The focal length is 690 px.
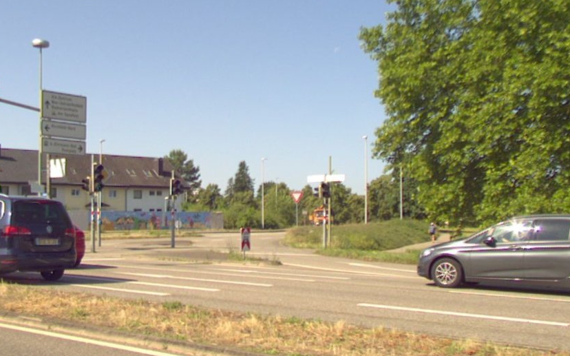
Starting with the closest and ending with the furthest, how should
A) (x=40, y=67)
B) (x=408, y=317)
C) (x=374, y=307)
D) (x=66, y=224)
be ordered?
(x=408, y=317) < (x=374, y=307) < (x=66, y=224) < (x=40, y=67)

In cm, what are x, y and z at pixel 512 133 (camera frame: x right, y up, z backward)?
(902, 173, -2993)

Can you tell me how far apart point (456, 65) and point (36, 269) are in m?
30.1

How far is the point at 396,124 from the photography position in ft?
118

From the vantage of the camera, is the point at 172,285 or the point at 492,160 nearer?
the point at 172,285

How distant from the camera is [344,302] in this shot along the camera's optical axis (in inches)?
456

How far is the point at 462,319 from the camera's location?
980 centimetres

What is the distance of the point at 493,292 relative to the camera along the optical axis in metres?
14.7

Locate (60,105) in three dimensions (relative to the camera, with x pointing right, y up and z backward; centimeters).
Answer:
(-992, 316, -2931)

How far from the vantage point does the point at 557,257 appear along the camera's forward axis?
14.4 meters

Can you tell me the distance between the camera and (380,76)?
3457 centimetres

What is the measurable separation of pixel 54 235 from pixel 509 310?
8069 mm

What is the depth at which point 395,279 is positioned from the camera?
58.5 feet

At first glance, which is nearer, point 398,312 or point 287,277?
point 398,312

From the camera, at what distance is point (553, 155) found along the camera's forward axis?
91.6 ft

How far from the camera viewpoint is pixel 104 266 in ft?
64.1

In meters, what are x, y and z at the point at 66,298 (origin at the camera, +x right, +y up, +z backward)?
(-3.20, -1.73, -9.69)

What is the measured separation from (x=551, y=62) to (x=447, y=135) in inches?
196

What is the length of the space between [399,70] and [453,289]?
17.8m

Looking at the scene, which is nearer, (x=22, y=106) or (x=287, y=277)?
(x=287, y=277)

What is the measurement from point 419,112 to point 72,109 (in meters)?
15.5

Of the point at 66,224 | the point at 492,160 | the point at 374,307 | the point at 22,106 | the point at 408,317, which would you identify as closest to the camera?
the point at 408,317

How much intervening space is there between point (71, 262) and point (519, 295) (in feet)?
28.3
